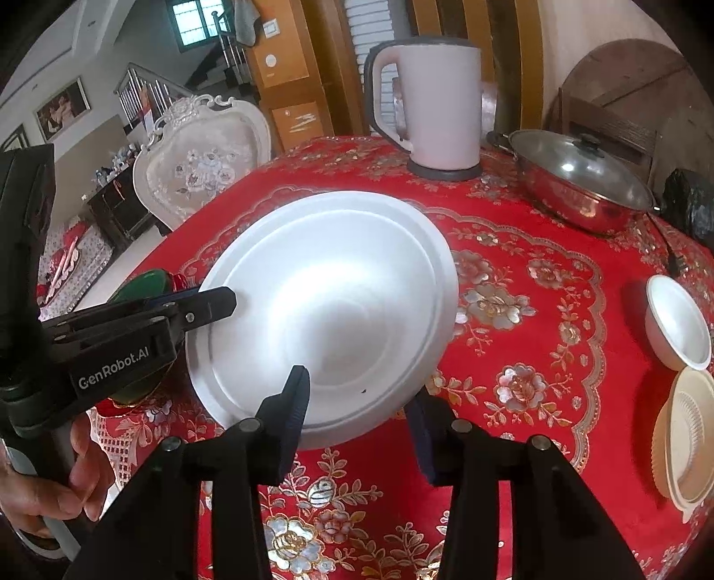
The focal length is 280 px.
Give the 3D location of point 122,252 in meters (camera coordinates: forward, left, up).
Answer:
(2.334, 2.685, 0.610)

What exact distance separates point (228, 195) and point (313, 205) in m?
0.469

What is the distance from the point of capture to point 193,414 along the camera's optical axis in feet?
0.728

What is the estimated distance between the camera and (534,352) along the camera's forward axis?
0.670 feet

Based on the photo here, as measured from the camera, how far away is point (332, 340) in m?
0.170

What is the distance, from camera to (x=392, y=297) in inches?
6.22

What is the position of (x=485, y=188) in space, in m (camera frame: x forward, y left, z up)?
(0.377, -0.213, 0.187)

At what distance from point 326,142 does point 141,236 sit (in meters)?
2.975

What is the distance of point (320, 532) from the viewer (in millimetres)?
148

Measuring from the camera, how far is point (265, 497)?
0.554 feet

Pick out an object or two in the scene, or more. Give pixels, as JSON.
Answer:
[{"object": "small white bowl", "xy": [678, 321]}, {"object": "cream dish", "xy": [687, 432]}]

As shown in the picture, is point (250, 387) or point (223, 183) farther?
point (223, 183)

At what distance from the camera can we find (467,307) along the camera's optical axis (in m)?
0.248

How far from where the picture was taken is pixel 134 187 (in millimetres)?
600

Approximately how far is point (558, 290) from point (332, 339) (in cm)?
24.5

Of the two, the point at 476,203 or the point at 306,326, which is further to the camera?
the point at 476,203

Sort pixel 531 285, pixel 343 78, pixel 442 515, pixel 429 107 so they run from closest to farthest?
pixel 442 515 < pixel 531 285 < pixel 429 107 < pixel 343 78

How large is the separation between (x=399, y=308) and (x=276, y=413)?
0.091 meters
